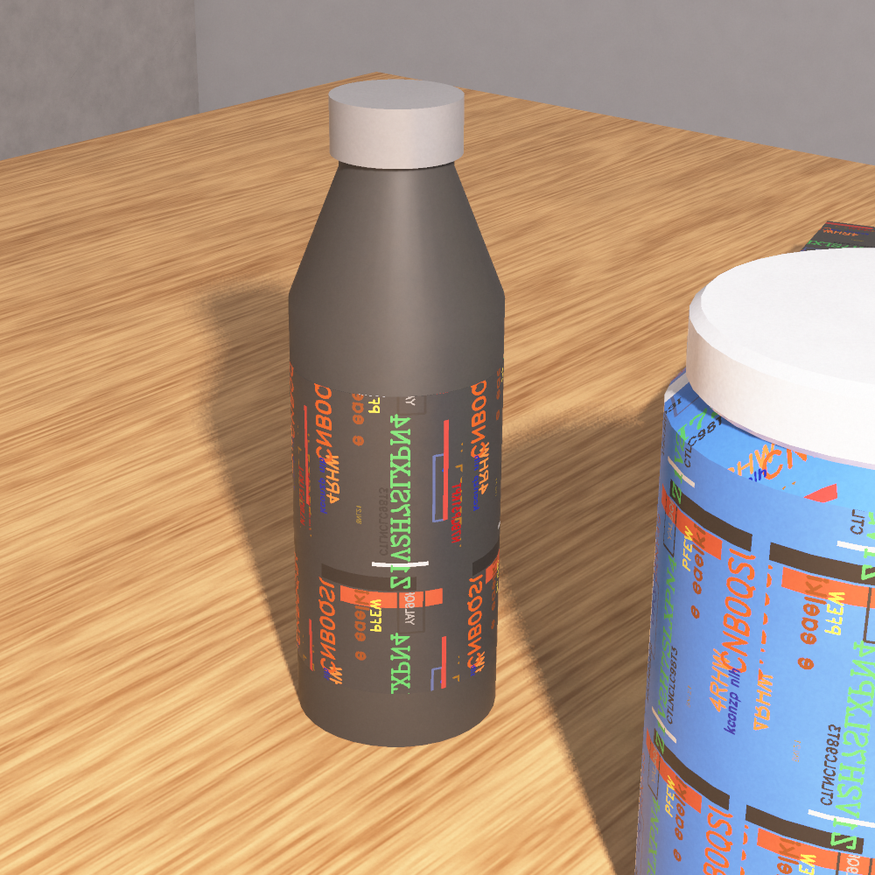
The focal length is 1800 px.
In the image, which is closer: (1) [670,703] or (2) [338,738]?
(1) [670,703]

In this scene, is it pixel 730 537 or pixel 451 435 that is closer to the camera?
pixel 730 537

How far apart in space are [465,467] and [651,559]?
0.131 metres

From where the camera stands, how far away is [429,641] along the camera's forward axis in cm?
42.5

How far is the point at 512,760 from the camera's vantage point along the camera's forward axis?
43.0cm

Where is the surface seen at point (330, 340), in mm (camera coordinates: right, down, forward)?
(-24, -21, 398)

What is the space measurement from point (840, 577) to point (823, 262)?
7.7 centimetres

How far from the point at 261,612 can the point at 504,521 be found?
9.0 cm

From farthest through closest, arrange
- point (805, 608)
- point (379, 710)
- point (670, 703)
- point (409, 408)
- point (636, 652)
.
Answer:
point (636, 652) > point (379, 710) > point (409, 408) > point (670, 703) > point (805, 608)

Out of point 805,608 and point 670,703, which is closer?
point 805,608

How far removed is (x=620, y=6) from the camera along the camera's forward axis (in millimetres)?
3886

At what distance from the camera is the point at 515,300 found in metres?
0.738

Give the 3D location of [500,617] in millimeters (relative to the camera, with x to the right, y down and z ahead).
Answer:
(17, 49, 494)

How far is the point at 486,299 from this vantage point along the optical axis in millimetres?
403

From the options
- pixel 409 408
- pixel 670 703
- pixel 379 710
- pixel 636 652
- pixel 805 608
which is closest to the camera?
pixel 805 608

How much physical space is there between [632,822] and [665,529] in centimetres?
10.1

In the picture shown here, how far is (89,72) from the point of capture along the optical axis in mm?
4205

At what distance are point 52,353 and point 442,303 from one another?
0.320m

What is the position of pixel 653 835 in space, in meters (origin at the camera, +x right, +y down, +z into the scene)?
(0.043, 0.079, 0.357)

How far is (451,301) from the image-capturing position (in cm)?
39.6

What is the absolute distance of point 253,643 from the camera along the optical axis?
0.480 metres

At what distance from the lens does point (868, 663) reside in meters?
0.305

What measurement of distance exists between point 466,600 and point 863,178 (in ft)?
1.837
